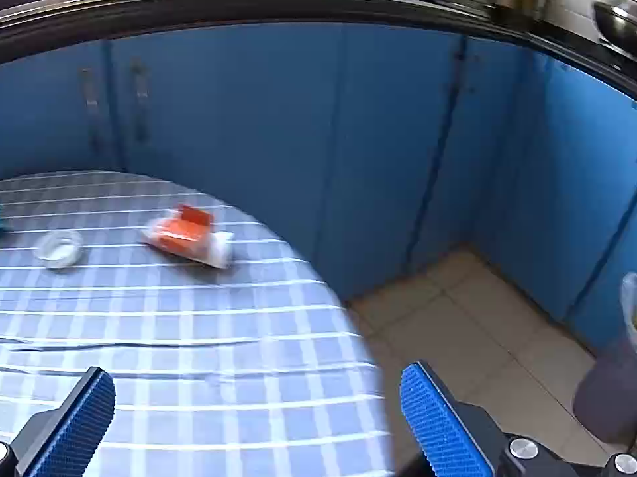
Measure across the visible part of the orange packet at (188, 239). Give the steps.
Real size ≈ 4.0 cm
Opposite edges: (183, 258), (198, 208)
Size in the image = √((198 - 183)² + (258 - 208)²) = 52 px
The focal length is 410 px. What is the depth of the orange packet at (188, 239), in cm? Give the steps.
Distance = focal length × real size / size in the image = 410 × 4.0 / 52 = 31.5 cm
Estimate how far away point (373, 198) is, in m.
0.850
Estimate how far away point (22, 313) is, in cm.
27.0
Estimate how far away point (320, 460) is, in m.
0.203
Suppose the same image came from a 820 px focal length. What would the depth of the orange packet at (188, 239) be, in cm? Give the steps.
Distance = focal length × real size / size in the image = 820 × 4.0 / 52 = 63.1 cm
